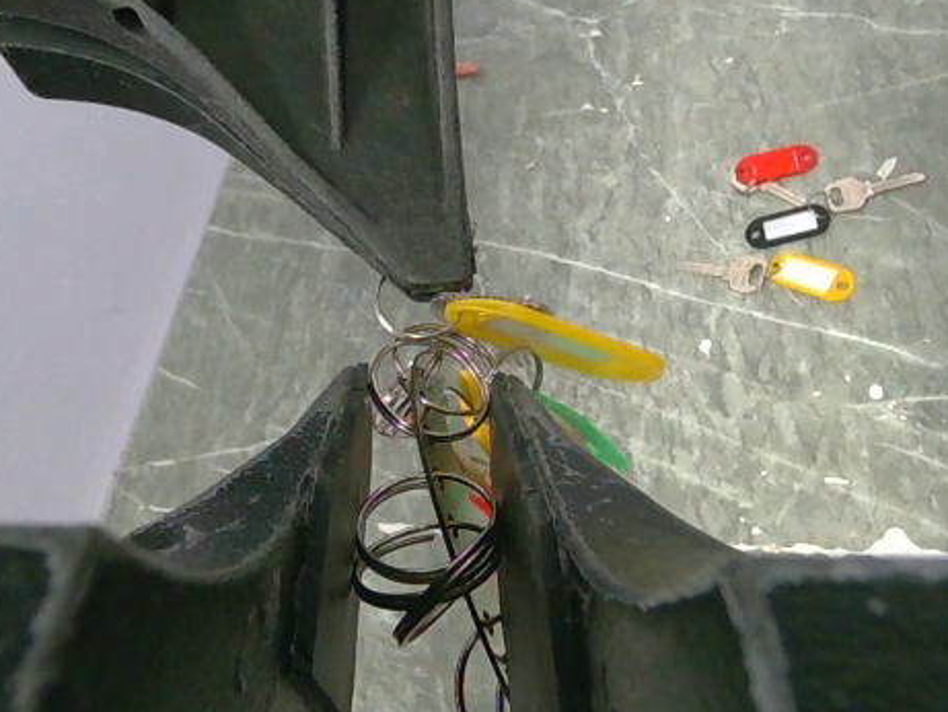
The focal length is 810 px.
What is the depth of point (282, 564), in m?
0.070
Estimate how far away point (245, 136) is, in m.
0.164
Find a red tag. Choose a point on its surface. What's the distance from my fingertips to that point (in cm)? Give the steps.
Where the fingertips would meet: pixel (451, 395), depth: about 14.9 cm
Red tag: pixel (796, 159), depth: about 50.5 cm
Forward = object depth - fingertip depth = 50.5 - 14.9 = 35.6 cm
Right of the fingertips: about 22.1 cm
Down from the fingertips: about -10.3 cm
Total distance = sqrt(forward^2 + right^2 + down^2) = sqrt(35.6^2 + 22.1^2 + (-10.3)^2) = 43.1 cm
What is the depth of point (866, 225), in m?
0.466
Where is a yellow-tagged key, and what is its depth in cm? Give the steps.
Pixel: (800, 272)
Edge pixels: (769, 263), (854, 289)
Size in pixels = sqrt((854 - 769)^2 + (289 - 263)^2) = 89 px
Physical size: about 4.8 cm
Distance from the camera = focal length * physical size / size in pixels = 810 * 4.8 / 89 = 43.7 cm
